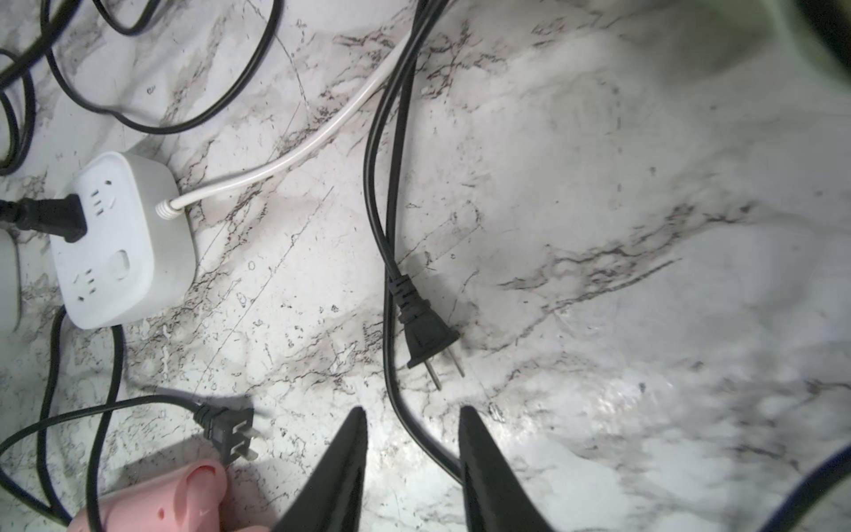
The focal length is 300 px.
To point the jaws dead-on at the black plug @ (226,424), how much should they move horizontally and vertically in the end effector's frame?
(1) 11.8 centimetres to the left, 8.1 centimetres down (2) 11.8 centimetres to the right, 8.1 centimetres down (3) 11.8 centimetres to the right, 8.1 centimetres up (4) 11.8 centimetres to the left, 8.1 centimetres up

1

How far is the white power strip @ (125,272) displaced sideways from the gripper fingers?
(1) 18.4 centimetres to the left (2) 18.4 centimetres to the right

1

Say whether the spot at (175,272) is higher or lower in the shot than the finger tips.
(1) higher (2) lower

1

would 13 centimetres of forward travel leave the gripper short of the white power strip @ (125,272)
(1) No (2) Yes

1

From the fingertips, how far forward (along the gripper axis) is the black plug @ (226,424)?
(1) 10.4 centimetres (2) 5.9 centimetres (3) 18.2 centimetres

2

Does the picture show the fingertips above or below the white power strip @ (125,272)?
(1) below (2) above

1

